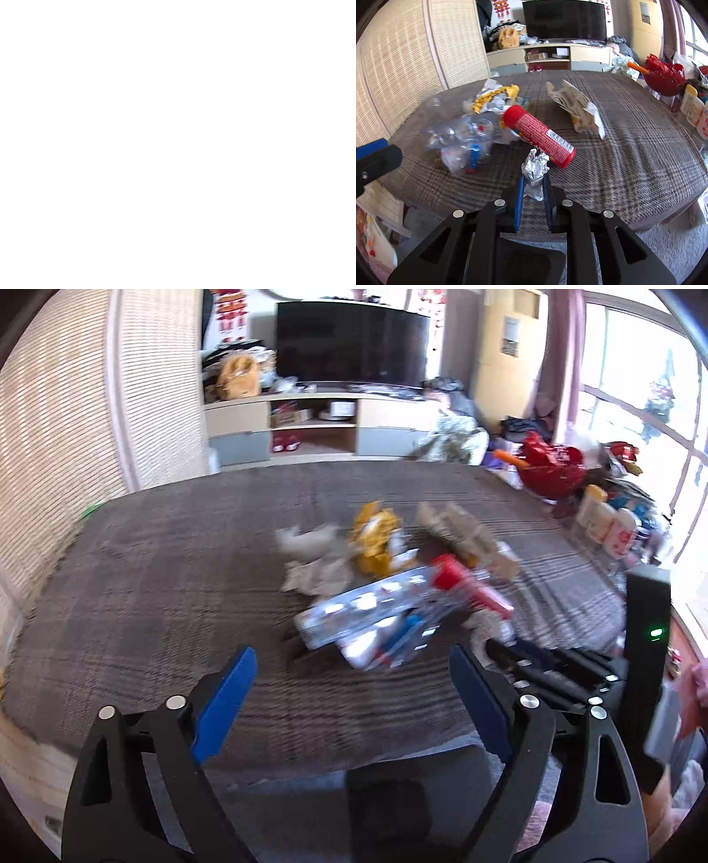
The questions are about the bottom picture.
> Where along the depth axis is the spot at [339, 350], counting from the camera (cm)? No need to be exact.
Estimated at 134cm.
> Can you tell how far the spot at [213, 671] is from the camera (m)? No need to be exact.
Its depth is about 0.20m.
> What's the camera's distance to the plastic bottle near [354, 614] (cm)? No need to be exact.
The plastic bottle near [354, 614] sits about 18cm away.
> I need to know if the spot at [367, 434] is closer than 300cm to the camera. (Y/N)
Y
